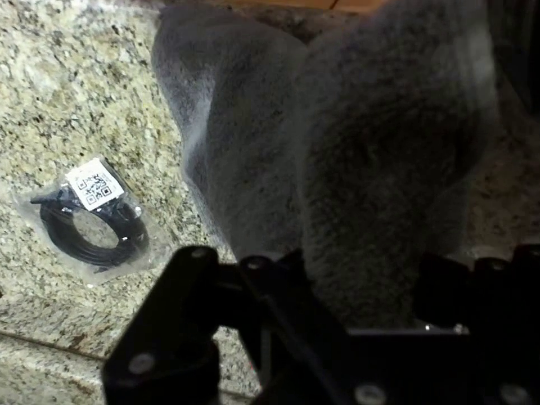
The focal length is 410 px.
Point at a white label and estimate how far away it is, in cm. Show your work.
Location: (95, 184)
Endpoints: (82, 165), (106, 202)
Size in the image = √((106 − 82)² + (202 − 165)²) = 44 px
Actual size ≈ 5.1 cm
Depth = focal length × actual size / size in the image = 410 × 5.1 / 44 = 47.5 cm
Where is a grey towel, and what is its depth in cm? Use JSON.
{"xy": [360, 106], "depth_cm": 11.3}
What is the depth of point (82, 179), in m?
0.483
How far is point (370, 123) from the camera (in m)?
0.114
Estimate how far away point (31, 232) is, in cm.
58.7
